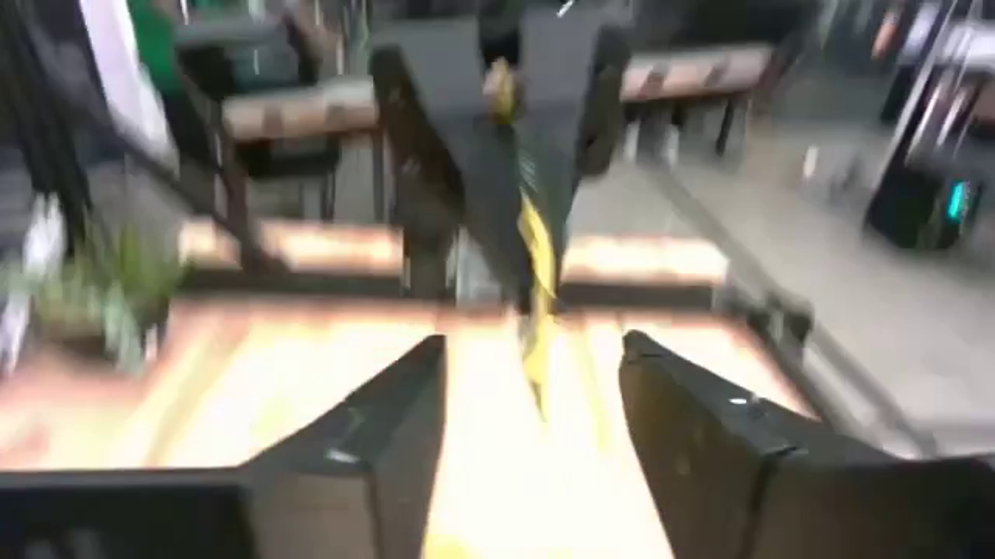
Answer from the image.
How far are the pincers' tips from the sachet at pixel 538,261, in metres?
About 0.022 m.
